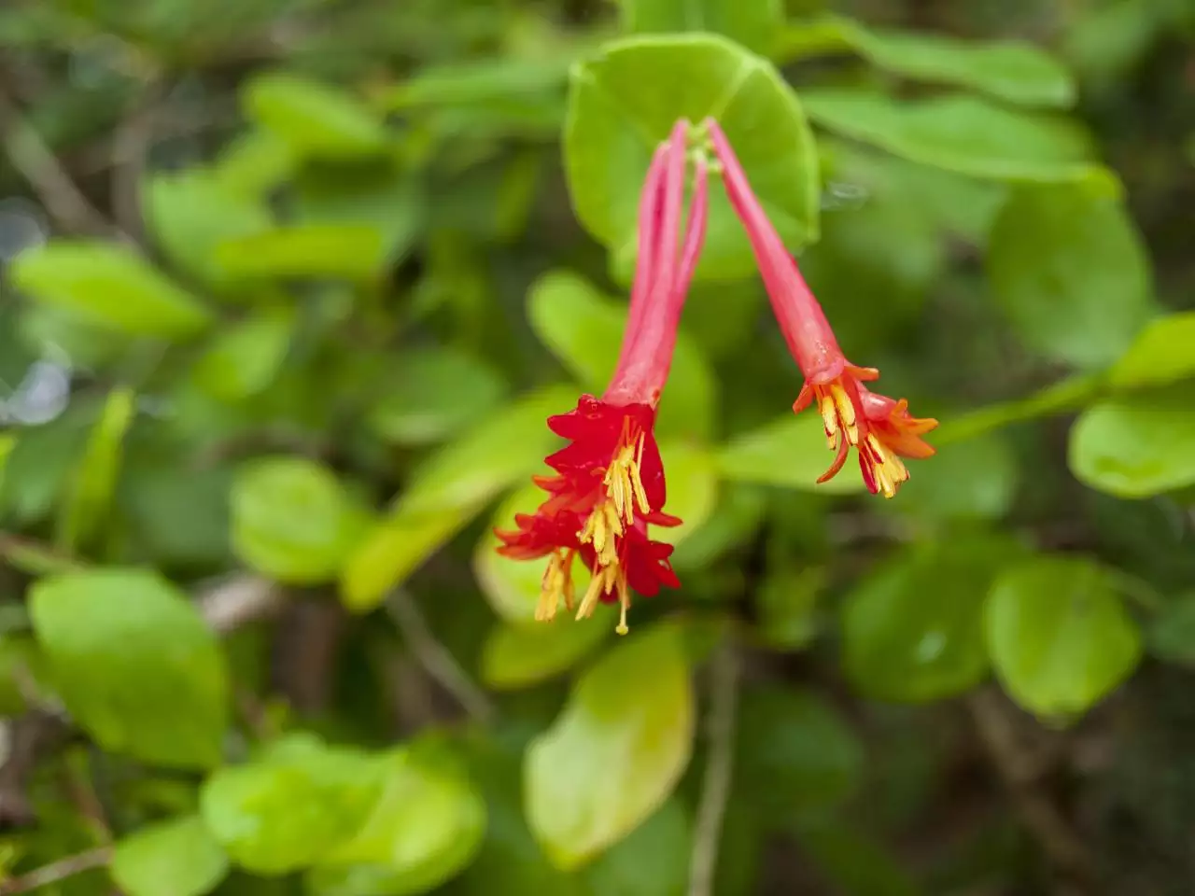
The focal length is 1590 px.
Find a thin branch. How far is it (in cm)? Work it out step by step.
Position in the image: (1029, 788)
Opposite edges: (974, 694), (1082, 881)
Size in the image = √((1082 − 974)² + (881 − 694)²) = 216 px
Physical size ≈ 3.4 cm
Distance = focal length × physical size / size in the image = 1590 × 3.4 / 216 = 25.0 cm
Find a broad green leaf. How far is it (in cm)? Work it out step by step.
Position in the image: (959, 134)
Opposite edges: (801, 101), (1100, 170)
Size in the image = √((1100 − 801)² + (170 − 101)²) = 307 px
Physical size ≈ 3.5 cm
Distance = focal length × physical size / size in the image = 1590 × 3.5 / 307 = 18.1 cm
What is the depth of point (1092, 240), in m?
0.19
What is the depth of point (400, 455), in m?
0.23
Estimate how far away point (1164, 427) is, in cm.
16.7
